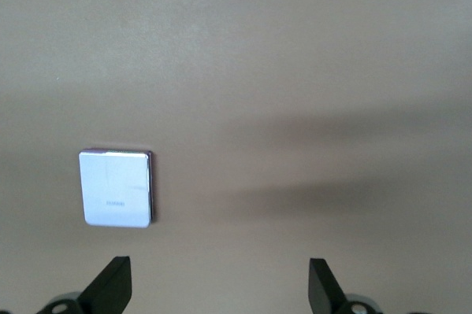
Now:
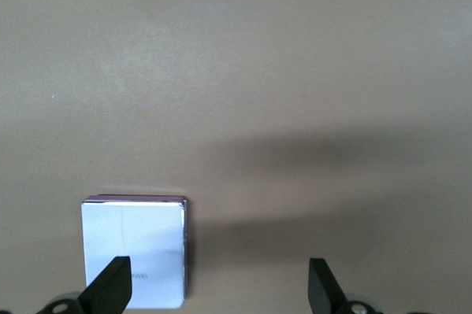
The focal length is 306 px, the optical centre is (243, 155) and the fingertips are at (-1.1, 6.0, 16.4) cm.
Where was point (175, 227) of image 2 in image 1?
[142, 171]
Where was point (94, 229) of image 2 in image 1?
[88, 171]
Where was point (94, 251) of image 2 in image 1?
[88, 185]
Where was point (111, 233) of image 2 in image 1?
[99, 174]
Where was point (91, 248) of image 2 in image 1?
[86, 183]
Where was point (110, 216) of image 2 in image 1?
[98, 163]
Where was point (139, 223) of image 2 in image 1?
[118, 168]
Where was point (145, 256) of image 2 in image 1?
[123, 190]
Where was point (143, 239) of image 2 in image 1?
[121, 179]
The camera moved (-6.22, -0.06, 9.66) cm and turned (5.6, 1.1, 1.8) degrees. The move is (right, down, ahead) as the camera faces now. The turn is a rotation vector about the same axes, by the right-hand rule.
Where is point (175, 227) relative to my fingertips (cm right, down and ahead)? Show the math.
Match in image 1: (142, 171)
Lens distortion: small
With the camera's turn undone = (142, 171) rotated by (-5.6, -1.1, -1.8) degrees = (135, 205)
Parallax in x = 135 - 175 = -40 px
Pixels from centre = 135 - 243 = -108 px
Depth = (focal length × move right - pixels from centre × move ahead) / parallax = (306 × (-6.22) - (-108) × 9.66) / (-40) = (-1903.32 - (-1043.28)) / (-40) = -860.04 / (-40) = 21.5 cm
Right of the camera = (x - centre x) × depth / focal length = (175 - 243) × 21.5 / 306 = -4.8 cm
Down from the camera = (y - centre y) × depth / focal length = (227 - 155) × 21.5 / 306 = 5.1 cm
From the fingertips = (right, down, depth) - fingertips = (-4.8, 5.1, 21.5) - (-1.1, 6.0, 16.4) = (-3.7, -0.9, 5.1) cm
Between the fingers? no
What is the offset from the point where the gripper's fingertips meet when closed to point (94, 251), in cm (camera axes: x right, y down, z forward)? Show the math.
Match in image 1: (88, 185)
Lens distortion: small
With the camera's turn undone = (88, 185) rotated by (-5.6, -1.1, -1.8) degrees = (80, 221)
Parallax in y = 221 - 251 = -30 px
Pixels from centre = 221 - 155 = 66 px
Depth = (focal length × move down - pixels from centre × move ahead) / parallax = (306 × (-0.06) - 66 × 9.66) / (-30) = (-18.36 - 637.56) / (-30) = -655.92 / (-30) = 21.9 cm
Right of the camera ≈ -10.8 cm
Down from the camera ≈ 7.0 cm
From the fingertips = (right, down, depth) - fingertips = (-10.8, 7.0, 21.9) - (-1.1, 6.0, 16.4) = (-9.7, 1.0, 5.5) cm
Between the fingers? no
